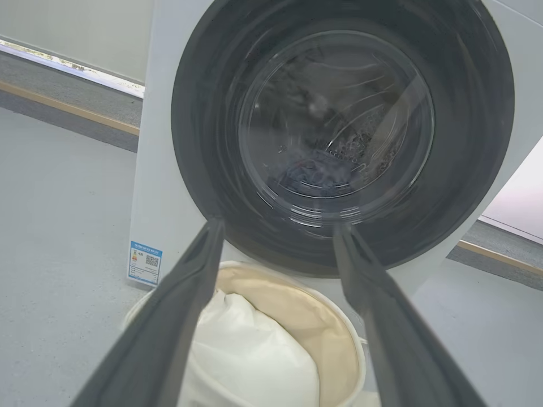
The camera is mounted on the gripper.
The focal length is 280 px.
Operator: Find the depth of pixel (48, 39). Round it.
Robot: About 1.4 m
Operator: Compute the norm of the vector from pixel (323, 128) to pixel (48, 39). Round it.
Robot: About 1.7 m
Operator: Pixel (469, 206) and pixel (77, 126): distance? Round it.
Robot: About 1.5 m
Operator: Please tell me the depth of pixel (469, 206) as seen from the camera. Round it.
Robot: About 0.4 m
